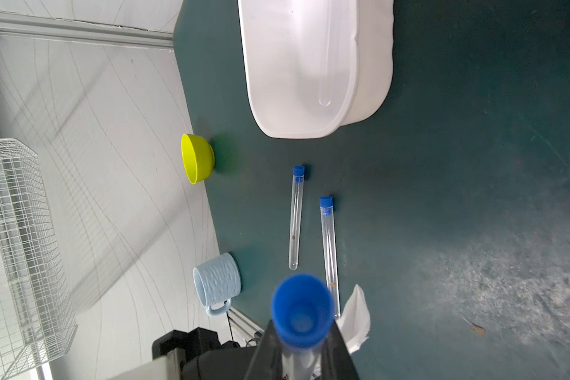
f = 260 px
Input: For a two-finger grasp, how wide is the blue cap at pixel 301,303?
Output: Maybe 17 millimetres.
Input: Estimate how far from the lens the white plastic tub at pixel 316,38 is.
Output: About 289 millimetres from the camera.
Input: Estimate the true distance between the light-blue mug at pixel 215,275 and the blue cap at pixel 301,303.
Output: About 580 millimetres apart.
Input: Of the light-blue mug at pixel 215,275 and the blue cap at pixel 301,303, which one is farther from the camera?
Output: The light-blue mug is further away.
